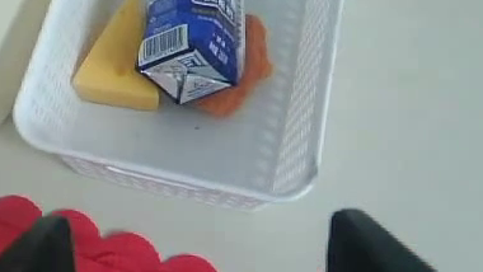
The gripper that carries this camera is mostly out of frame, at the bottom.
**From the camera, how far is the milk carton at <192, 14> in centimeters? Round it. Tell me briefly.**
It's 34 cm away.

